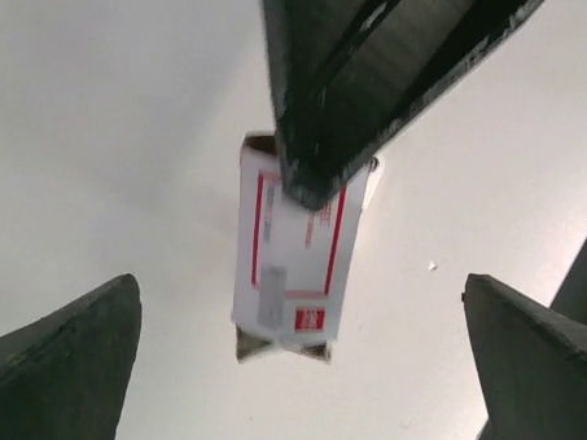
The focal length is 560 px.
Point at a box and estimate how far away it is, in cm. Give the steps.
Location: (296, 243)
Opposite edges: (237, 246), (352, 252)
Size in the image = √((352 - 237)² + (252 - 246)²) = 115 px
Physical size ≈ 3.7 cm
Distance = focal length · physical size / size in the image = 560 · 3.7 / 115 = 18.0 cm
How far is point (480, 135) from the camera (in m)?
0.334
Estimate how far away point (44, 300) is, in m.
0.356
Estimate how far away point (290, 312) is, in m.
0.188
